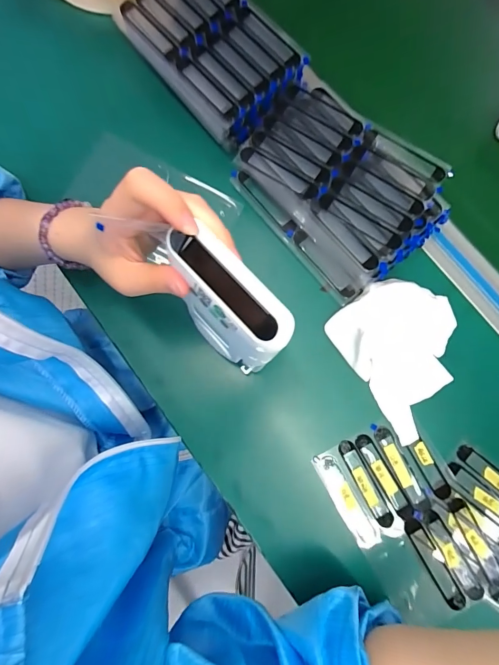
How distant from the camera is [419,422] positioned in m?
0.338

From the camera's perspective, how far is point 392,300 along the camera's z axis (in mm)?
337

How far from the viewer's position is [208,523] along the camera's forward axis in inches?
16.29

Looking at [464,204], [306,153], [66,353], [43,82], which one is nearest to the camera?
[66,353]

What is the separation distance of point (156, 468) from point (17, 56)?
503mm

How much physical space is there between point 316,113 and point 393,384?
0.261m

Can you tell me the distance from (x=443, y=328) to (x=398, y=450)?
12.0 cm

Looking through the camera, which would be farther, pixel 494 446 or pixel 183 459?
pixel 183 459

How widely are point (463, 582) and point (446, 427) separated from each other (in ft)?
0.422

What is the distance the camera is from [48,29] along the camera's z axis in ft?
1.393

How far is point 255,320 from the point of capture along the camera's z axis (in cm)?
19.8

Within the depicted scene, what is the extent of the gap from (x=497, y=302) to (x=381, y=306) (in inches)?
4.67

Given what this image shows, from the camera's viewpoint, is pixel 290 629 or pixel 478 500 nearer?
pixel 290 629

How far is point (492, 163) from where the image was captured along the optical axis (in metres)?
0.379

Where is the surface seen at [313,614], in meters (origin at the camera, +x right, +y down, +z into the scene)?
(0.047, 0.205, 0.268)

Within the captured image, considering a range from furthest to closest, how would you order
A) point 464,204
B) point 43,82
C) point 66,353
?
point 43,82, point 464,204, point 66,353

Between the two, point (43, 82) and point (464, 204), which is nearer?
point (464, 204)

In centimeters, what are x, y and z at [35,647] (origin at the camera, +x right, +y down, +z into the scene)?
(-9.3, 13.8, 16.1)

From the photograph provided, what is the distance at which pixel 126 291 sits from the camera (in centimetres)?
24.6

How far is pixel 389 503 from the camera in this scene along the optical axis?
32.9 cm

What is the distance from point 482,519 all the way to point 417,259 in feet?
0.800

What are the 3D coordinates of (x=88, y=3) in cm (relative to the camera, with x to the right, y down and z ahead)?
(-17.7, -36.2, 40.4)

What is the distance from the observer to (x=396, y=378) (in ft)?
1.130
